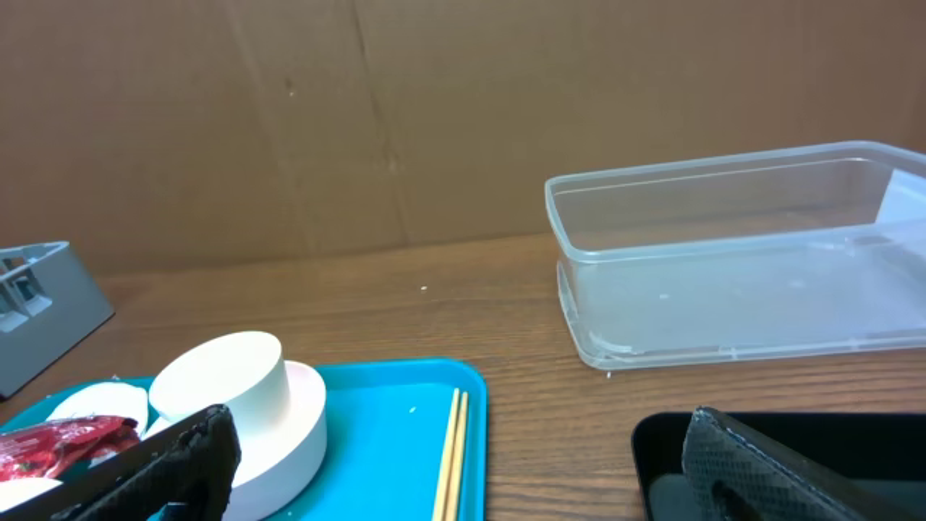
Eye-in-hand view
I want a half-size crop that excludes the part of the black tray located at <870, 446>. Which half do I discard, left or right?
1. left 2. right
-> 2.
Cutting the print down the middle and keeping only the right piece, would you still have most of the black tray located at <870, 446>?
1. no 2. yes
-> 2.
